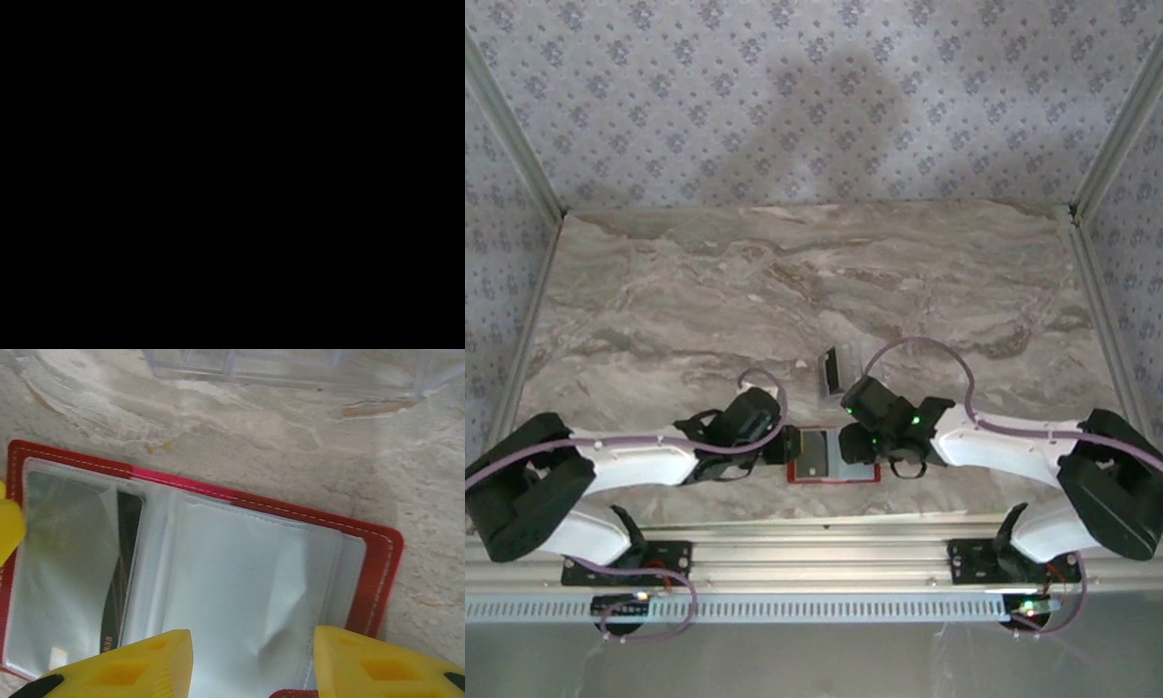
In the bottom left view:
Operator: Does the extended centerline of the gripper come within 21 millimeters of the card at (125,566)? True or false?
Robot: False
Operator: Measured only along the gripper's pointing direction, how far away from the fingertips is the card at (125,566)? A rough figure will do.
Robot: About 34 millimeters
